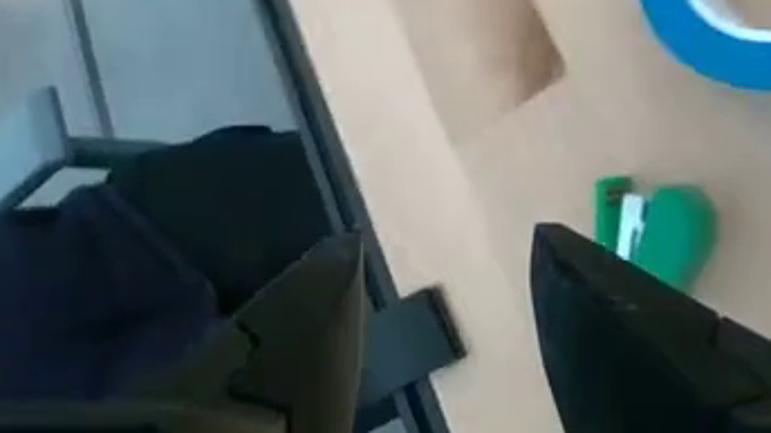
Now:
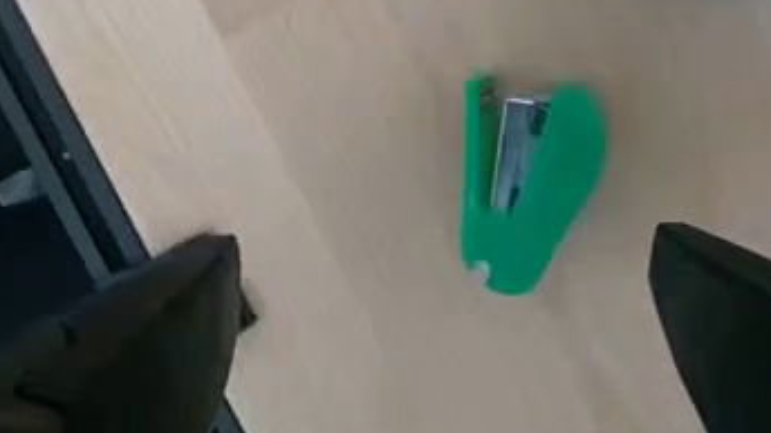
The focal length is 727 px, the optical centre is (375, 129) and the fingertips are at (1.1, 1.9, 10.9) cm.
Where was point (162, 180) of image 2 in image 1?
[412, 247]
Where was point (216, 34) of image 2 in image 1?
[448, 144]
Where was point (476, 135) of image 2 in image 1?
[604, 222]
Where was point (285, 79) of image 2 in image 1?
[492, 177]
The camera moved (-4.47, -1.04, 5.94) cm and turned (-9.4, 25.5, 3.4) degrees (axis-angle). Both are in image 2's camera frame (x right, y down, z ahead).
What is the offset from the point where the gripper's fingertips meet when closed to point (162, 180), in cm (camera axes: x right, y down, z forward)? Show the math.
Match in image 1: (412, 247)
Lens distortion: small
With the camera's turn undone = (412, 247) rotated by (9.4, -25.5, -3.4) degrees = (78, 137)
Shift in x = 78 − 162 = -84 px
Pixels from centre = 78 − 375 = -297 px
Depth = (focal length × move right − pixels from centre × move ahead) ÷ shift = (727 × (-4.47) − (-297) × 5.94) ÷ (-84) = (-3249.69 − (-1764.18)) ÷ (-84) = -1485.51 ÷ (-84) = 17.7 cm
Right of the camera = (x − centre x) × depth ÷ focal length = (162 − 375) × 17.7 ÷ 727 = -5.2 cm
Down from the camera = (y − centre y) × depth ÷ focal length = (180 − 129) × 17.7 ÷ 727 = 1.2 cm
Offset = (right, down, depth) − fingertips = (-5.2, 1.2, 17.7) − (1.1, 1.9, 10.9) = (-6.3, -0.7, 6.8) cm
If I closed now, would that point be between the fingertips? no
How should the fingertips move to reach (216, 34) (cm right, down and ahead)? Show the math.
Match in image 1: (448, 144)
Lens distortion: small
With the camera's turn undone = (448, 144) rotated by (9.4, -25.5, -3.4) degrees = (109, 25)
Shift in x = 109 − 216 = -107 px
Pixels from centre = 109 − 375 = -266 px
Depth = (focal length × move right − pixels from centre × move ahead) ÷ shift = (727 × (-4.47) − (-266) × 5.94) ÷ (-107) = (-3249.69 − (-1580.04)) ÷ (-107) = -1669.65 ÷ (-107) = 15.6 cm
Right of the camera = (x − centre x) × depth ÷ focal length = (216 − 375) × 15.6 ÷ 727 = -3.4 cm
Down from the camera = (y − centre y) × depth ÷ focal length = (34 − 129) × 15.6 ÷ 727 = -2.0 cm
Offset = (right, down, depth) − fingertips = (-3.4, -2.0, 15.6) − (1.1, 1.9, 10.9) = (-4.5, -3.9, 4.7) cm
If I closed now, would that point be between the fingertips? no
